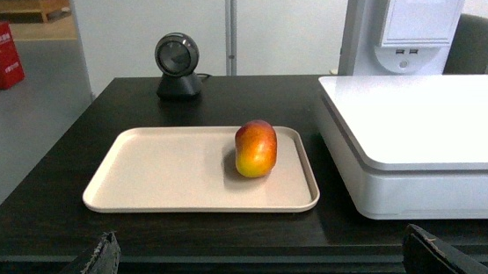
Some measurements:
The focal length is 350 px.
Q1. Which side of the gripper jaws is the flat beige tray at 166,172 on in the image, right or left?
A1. left

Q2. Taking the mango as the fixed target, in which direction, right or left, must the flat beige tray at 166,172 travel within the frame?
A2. right

